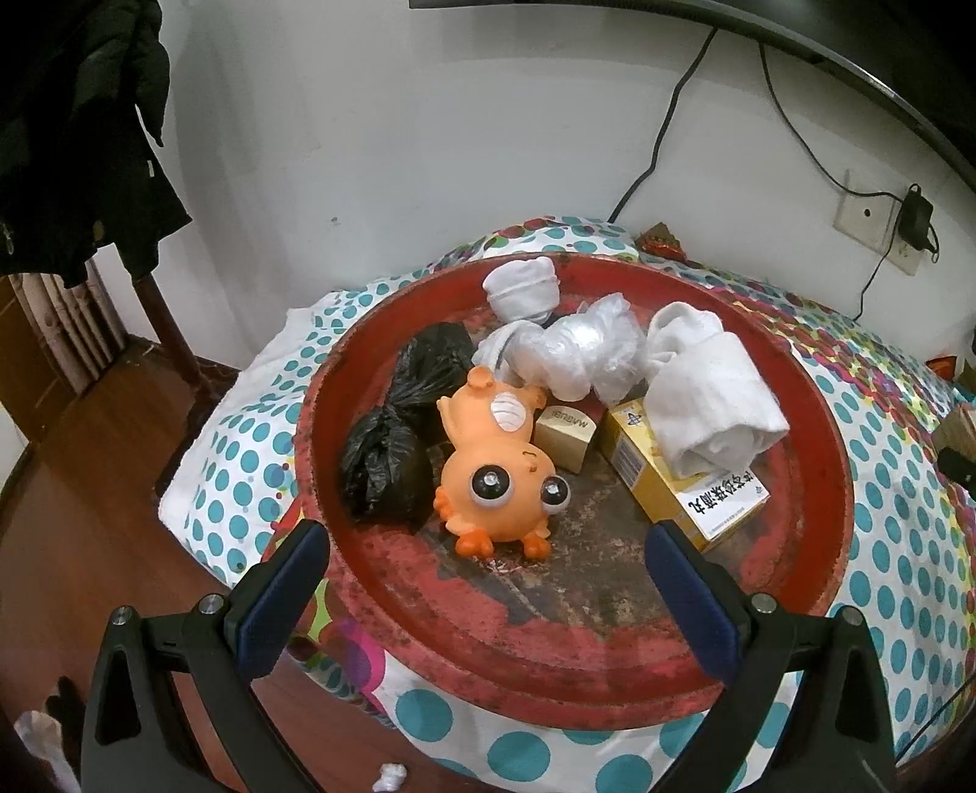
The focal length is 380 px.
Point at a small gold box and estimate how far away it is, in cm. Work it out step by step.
Position in the image: (564, 434)
Edge pixels: (535, 426), (588, 446)
Size in the image = √((588 - 535)² + (446 - 426)²) = 57 px
Physical size ≈ 2.8 cm
Distance from the camera = focal length × physical size / size in the image = 380 × 2.8 / 57 = 18.7 cm
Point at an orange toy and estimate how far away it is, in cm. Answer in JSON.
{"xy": [500, 470], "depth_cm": 14.3}
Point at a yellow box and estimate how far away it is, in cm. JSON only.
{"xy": [671, 488], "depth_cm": 15.2}
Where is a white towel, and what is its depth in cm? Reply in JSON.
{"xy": [707, 403], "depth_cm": 13.3}
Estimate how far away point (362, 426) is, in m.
0.177
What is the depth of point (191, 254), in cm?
73.9
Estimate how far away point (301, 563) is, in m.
0.084
